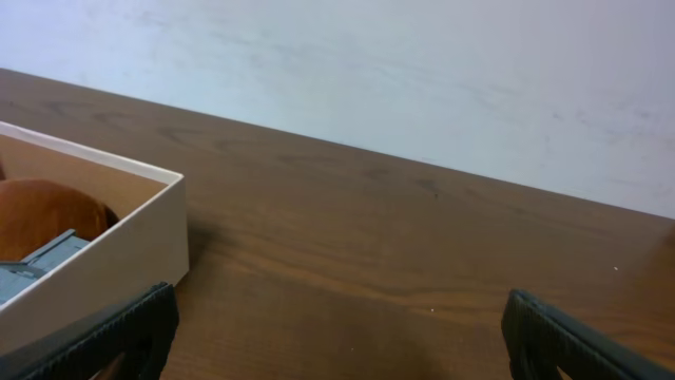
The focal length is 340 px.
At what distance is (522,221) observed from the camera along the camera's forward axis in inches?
19.84

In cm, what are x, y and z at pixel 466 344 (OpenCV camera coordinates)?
(11.6, 13.7, 29.8)

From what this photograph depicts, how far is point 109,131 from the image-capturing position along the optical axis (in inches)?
20.14

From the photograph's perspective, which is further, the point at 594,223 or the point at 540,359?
the point at 594,223

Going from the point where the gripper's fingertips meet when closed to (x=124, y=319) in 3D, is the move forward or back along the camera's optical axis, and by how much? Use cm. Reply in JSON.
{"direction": "back", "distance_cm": 2.2}

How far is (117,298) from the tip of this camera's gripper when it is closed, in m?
0.189

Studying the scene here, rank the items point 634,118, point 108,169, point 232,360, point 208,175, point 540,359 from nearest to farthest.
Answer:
point 540,359 < point 232,360 < point 108,169 < point 208,175 < point 634,118

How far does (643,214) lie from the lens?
1.966 feet

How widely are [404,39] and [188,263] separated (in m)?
0.438

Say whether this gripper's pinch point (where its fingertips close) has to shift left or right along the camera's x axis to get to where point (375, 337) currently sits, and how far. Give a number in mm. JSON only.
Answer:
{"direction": "right", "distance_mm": 36}

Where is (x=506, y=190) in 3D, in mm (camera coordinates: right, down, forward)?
(295, 3, 583)

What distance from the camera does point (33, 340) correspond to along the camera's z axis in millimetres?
162

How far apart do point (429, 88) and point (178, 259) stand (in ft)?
1.474

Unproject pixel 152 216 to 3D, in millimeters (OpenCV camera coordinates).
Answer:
(-125, 20, 235)

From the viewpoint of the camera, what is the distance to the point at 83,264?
7.21 inches

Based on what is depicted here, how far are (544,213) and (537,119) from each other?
153 millimetres

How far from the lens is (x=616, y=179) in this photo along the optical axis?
58.3 cm

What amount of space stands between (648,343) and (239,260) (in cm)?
41.4

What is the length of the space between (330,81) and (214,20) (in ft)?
0.692

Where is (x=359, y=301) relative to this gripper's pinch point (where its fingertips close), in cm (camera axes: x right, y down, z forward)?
(2.3, 7.0, 22.4)

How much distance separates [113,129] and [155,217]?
0.367 meters

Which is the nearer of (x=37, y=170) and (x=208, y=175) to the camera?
(x=37, y=170)

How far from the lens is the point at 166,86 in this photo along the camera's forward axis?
2.024ft

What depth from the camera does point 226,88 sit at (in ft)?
1.976

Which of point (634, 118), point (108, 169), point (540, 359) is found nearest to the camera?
point (540, 359)

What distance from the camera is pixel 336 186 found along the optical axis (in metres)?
0.491

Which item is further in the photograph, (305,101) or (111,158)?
(305,101)
